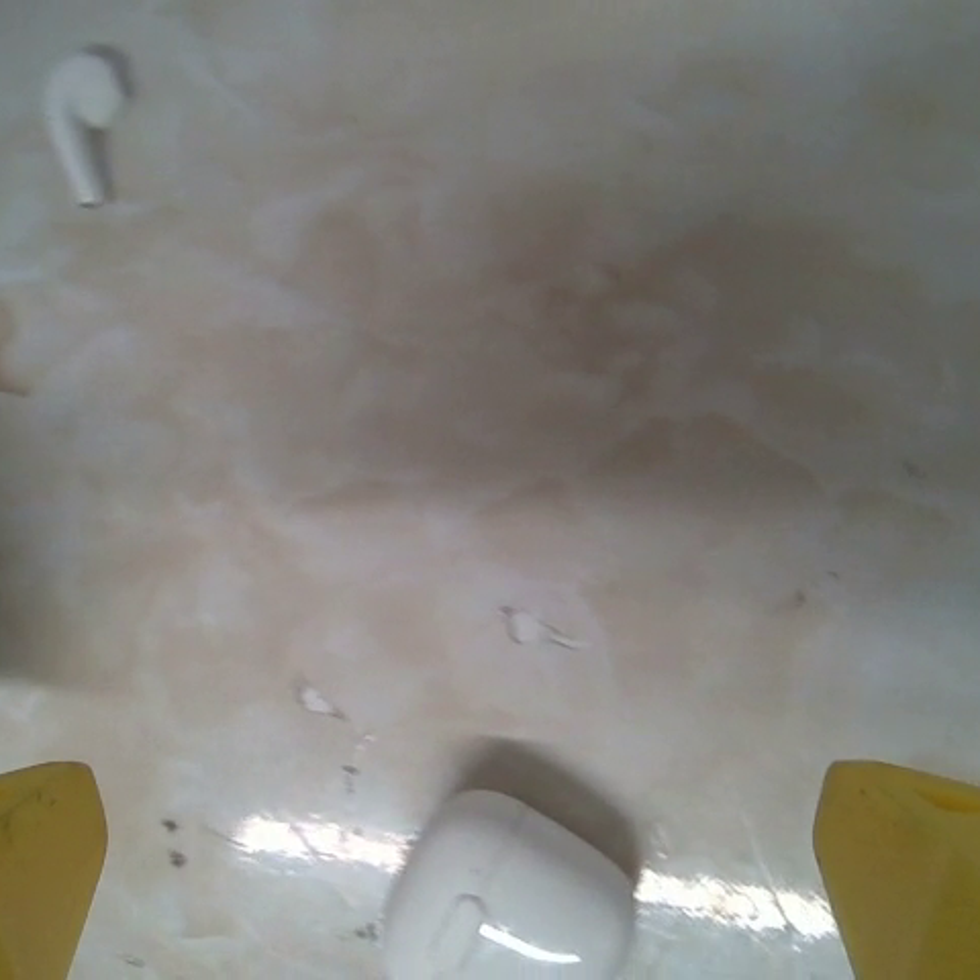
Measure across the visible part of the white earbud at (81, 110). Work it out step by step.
Physical span ≈ 3.1 cm
Edge pixels: (68, 182), (93, 51)
Apparent span = √((93 − 68)² + (182 − 51)²) = 133 px
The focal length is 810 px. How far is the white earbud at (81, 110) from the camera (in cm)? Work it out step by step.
Depth = focal length × physical span / apparent span = 810 × 3.1 / 133 = 18.9 cm
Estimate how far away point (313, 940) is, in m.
0.182
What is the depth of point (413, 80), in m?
0.169
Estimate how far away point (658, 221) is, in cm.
15.6
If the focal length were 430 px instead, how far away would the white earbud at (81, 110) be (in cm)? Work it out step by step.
Depth = focal length × physical span / apparent span = 430 × 3.1 / 133 = 10.0 cm
